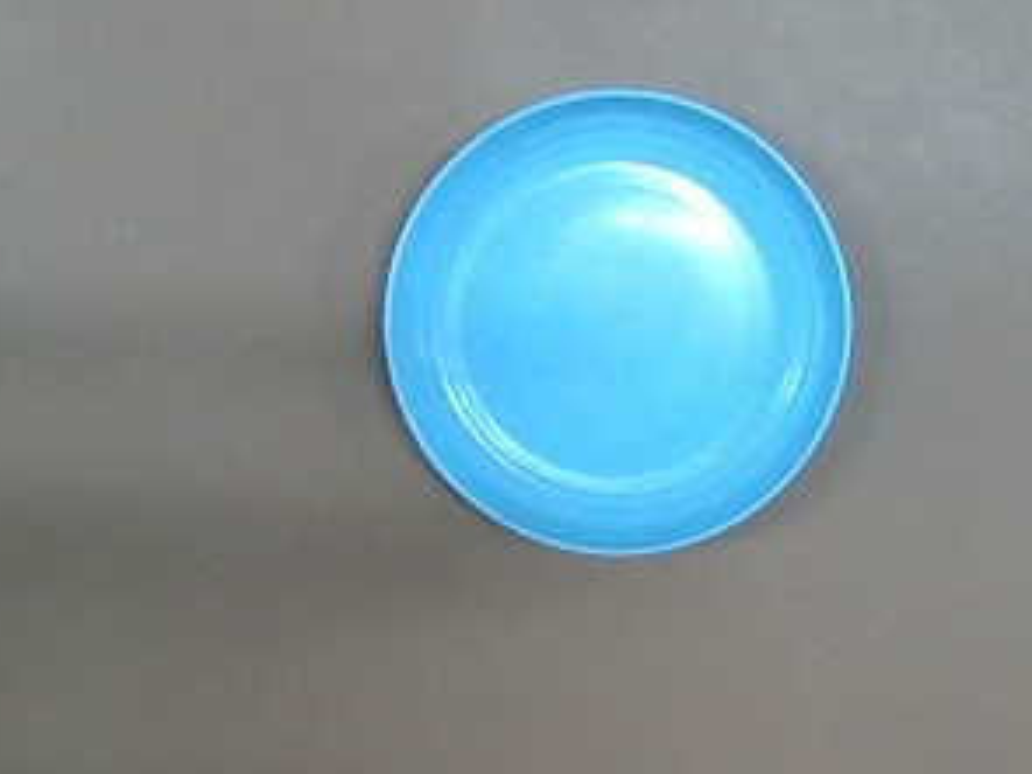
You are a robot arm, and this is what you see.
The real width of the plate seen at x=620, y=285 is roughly 7.8 inches.
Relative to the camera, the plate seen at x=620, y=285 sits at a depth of 23.1 inches.
